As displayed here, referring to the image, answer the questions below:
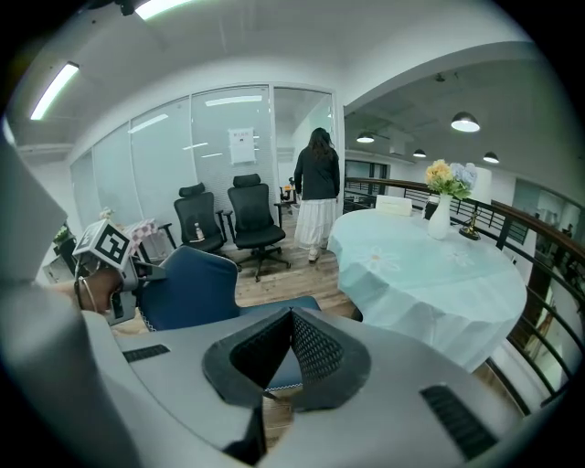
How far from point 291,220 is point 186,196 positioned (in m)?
2.243

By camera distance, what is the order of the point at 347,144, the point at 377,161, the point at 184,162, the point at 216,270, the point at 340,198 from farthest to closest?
the point at 377,161 → the point at 347,144 → the point at 340,198 → the point at 184,162 → the point at 216,270

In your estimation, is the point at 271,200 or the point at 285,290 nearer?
the point at 285,290

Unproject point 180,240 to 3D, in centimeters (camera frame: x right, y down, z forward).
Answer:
(-169.7, 4.2, 174.3)

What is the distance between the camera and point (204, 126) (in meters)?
1.321

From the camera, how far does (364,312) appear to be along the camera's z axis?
37.7 centimetres

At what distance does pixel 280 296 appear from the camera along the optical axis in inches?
47.43

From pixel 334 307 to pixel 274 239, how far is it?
2.652 feet

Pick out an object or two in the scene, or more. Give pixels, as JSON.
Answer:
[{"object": "table", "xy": [430, 273]}, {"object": "chair", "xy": [192, 287]}]

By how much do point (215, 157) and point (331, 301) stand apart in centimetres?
213.5

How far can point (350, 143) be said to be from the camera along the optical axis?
3.822 m

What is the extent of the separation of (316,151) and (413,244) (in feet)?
4.373

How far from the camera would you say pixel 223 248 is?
1.978m

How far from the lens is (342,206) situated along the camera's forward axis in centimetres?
222.9

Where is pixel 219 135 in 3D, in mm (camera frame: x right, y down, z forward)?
(-953, -1333, 1428)

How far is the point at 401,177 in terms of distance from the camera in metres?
5.181

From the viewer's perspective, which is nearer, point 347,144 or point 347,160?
point 347,144

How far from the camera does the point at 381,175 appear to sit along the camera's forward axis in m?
5.361
